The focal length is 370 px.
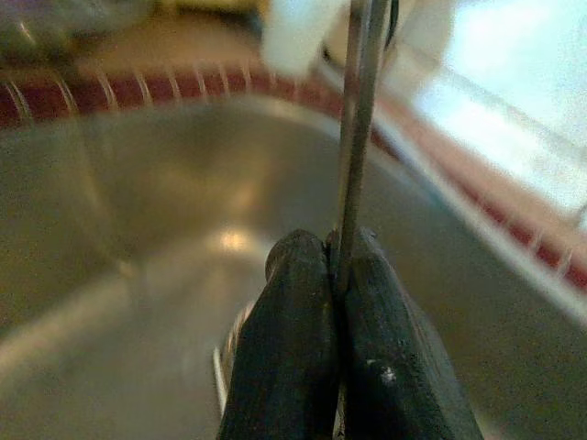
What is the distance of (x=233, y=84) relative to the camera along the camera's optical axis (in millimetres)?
240

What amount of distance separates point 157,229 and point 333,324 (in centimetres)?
22.5

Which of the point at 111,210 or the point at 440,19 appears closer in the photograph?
the point at 111,210

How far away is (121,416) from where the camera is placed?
8.58 inches

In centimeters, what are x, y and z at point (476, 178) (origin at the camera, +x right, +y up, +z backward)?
(13.2, 2.7, -26.5)

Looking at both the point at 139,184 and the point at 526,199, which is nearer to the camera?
the point at 139,184

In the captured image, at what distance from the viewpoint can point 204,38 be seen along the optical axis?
259 millimetres

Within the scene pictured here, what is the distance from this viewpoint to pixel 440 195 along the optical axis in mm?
237

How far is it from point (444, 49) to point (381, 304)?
0.288 metres

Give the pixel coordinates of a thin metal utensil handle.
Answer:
[358, 110]

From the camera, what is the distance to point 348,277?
0.071m

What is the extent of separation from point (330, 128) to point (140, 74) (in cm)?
12.7

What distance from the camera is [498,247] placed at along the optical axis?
0.224 m

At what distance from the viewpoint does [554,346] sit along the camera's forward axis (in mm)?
222

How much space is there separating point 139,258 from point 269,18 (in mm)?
191

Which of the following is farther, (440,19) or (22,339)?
(440,19)

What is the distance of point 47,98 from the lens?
158 millimetres

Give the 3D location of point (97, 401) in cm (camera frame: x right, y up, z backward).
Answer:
(-11.7, -11.1, -21.8)
